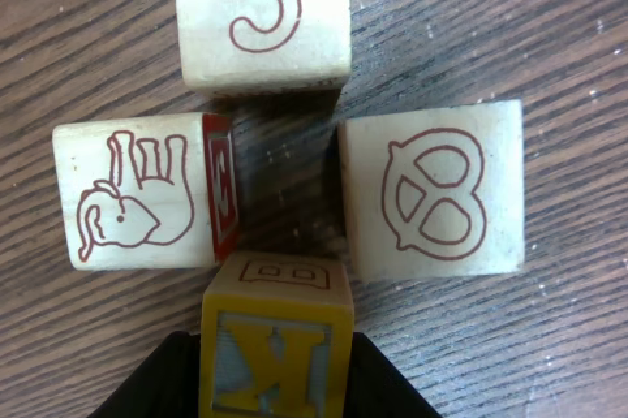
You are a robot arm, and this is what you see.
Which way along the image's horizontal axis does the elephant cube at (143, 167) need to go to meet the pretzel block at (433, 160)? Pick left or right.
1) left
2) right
2

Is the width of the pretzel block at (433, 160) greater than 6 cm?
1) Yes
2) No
2

